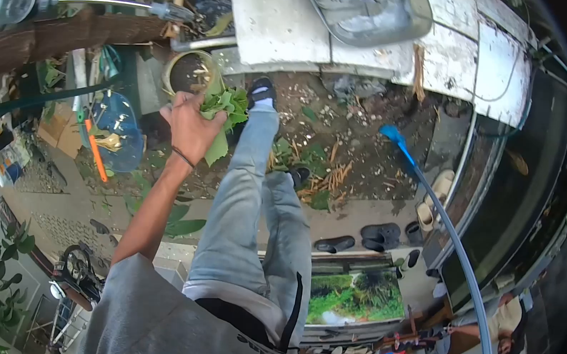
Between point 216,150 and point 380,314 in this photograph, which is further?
point 380,314

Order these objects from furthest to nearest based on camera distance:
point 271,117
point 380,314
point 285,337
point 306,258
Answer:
point 380,314 → point 271,117 → point 306,258 → point 285,337

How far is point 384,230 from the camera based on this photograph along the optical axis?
4.252 feet

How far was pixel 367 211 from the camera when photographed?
51.19 inches

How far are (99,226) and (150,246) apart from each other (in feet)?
6.539

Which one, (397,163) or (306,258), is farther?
(397,163)

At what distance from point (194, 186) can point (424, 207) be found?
1.503 metres

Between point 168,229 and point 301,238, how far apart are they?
1.360 feet

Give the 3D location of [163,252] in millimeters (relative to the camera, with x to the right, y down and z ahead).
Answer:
(-1038, 655, 1632)

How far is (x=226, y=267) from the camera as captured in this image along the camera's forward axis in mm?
452

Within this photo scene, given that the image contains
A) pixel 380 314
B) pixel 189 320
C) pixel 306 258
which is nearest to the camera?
pixel 189 320

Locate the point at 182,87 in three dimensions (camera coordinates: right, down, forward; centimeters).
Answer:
(-38.0, -35.9, 74.0)

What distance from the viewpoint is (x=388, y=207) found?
4.202ft

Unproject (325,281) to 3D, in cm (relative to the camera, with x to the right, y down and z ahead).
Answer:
(28.8, 67.3, 129.7)

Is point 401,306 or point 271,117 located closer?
point 271,117

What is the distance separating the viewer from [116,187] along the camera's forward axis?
1305 millimetres

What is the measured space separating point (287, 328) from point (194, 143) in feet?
1.398

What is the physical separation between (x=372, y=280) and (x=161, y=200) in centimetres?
143.4

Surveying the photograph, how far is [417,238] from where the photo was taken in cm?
134.0

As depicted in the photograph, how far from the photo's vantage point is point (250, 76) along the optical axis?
861 mm

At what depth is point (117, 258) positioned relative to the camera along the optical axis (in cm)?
26.7

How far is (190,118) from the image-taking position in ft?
0.998

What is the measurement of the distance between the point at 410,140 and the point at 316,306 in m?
1.088
